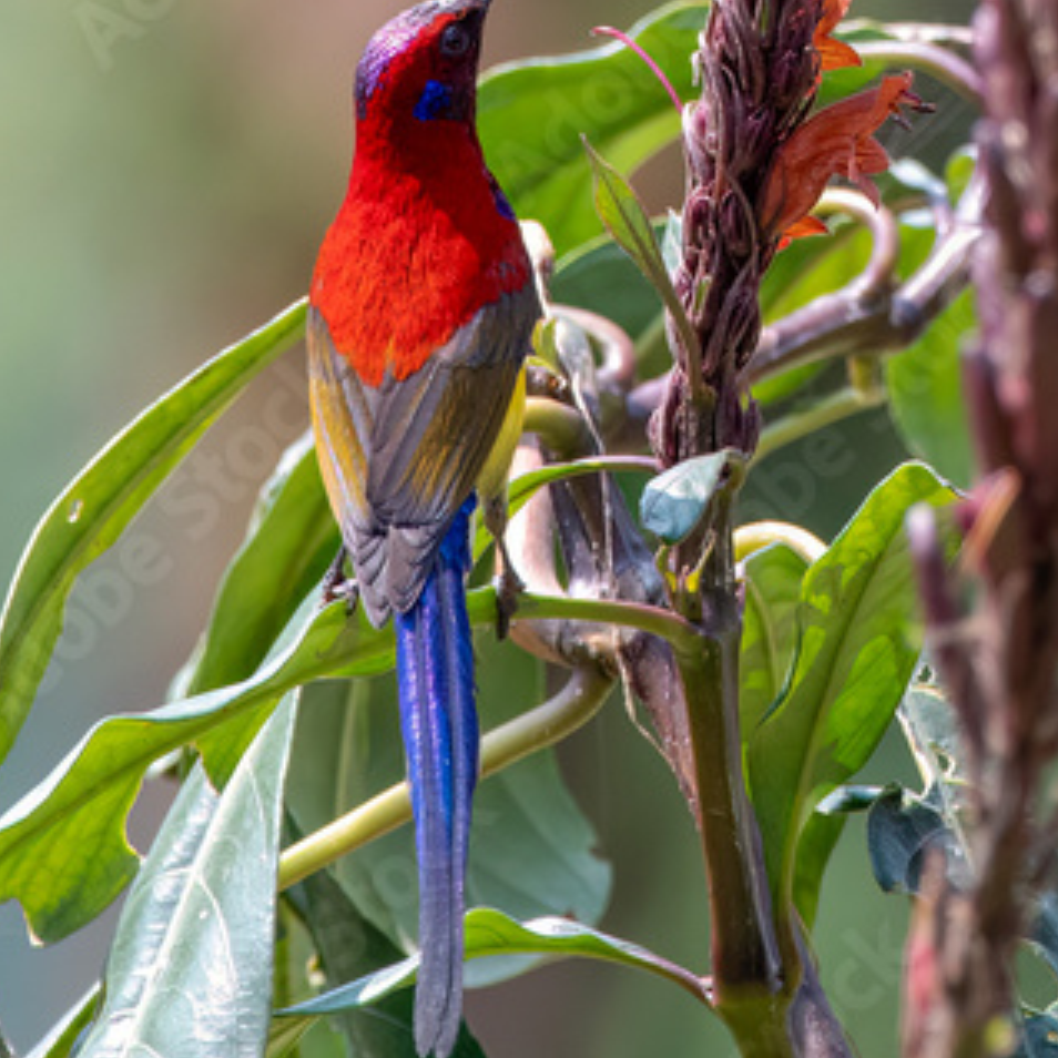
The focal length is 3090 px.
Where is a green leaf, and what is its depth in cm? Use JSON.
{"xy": [833, 680], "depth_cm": 35.9}
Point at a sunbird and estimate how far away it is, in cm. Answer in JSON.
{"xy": [427, 407], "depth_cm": 39.3}
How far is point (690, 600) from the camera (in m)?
0.335
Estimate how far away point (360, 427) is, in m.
0.395
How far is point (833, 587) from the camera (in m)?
0.360
